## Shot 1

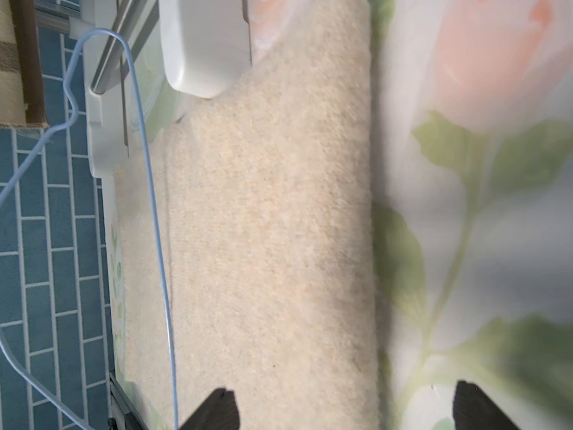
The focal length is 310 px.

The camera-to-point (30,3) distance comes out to 422 millimeters.
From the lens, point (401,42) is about 122 millimeters away.
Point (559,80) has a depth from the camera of 79 millimeters.
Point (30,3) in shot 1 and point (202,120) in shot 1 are 359 millimeters apart.
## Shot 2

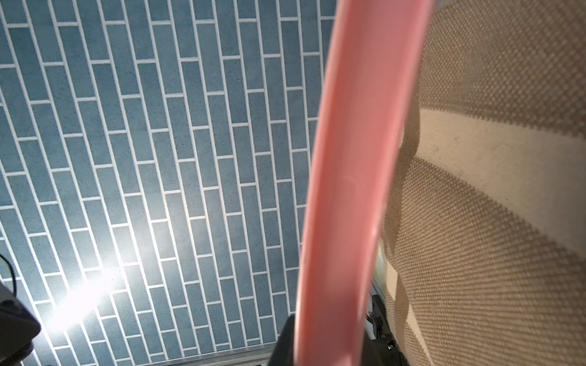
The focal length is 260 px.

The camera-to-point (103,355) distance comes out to 695 millimeters.
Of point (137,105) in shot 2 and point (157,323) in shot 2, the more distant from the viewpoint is point (157,323) in shot 2.
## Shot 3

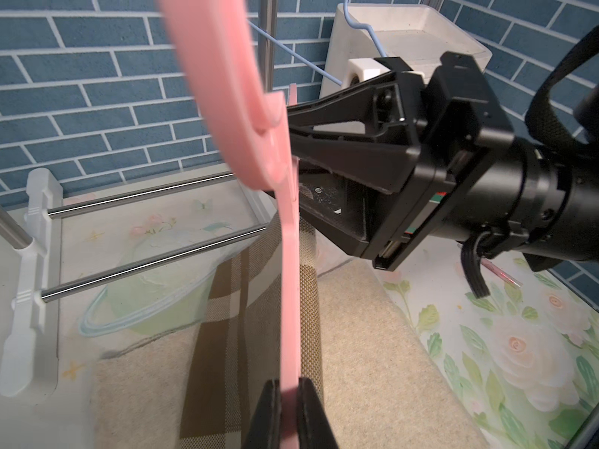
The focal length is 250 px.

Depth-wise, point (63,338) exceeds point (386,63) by 145 millimeters.
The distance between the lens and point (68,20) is 364 millimeters.
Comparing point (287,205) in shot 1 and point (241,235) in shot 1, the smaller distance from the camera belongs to point (287,205) in shot 1.
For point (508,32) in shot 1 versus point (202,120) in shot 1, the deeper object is point (202,120) in shot 1.
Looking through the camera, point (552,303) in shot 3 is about 488 millimeters away.
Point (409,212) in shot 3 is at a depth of 124 millimeters.
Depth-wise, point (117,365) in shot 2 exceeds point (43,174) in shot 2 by 129 millimeters.
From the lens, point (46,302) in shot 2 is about 653 millimeters away.
